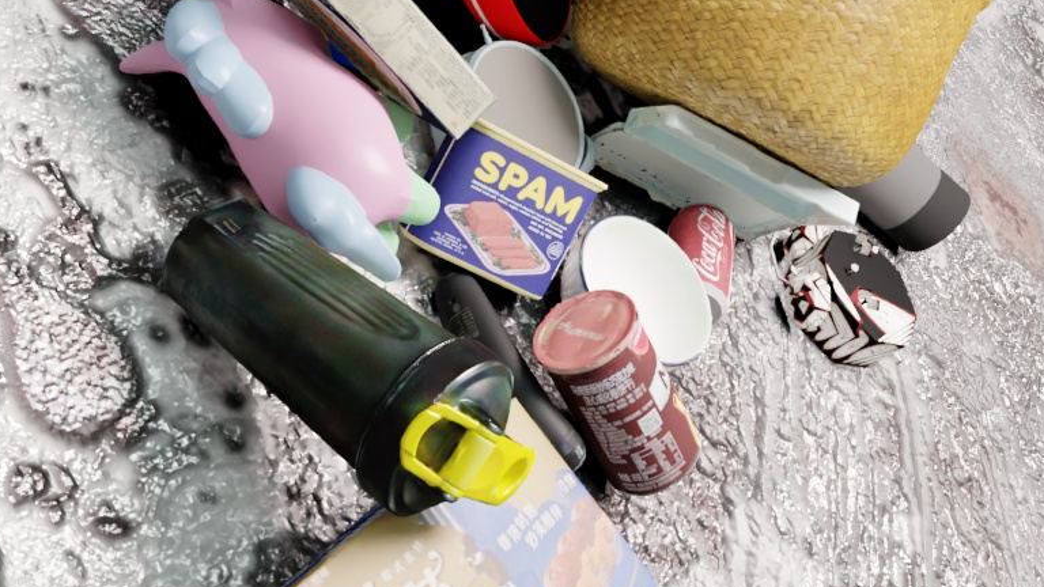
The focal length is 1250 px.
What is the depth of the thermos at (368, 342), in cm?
66.7
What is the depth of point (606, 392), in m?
0.769
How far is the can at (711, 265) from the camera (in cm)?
98.2
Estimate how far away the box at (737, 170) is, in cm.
99.2
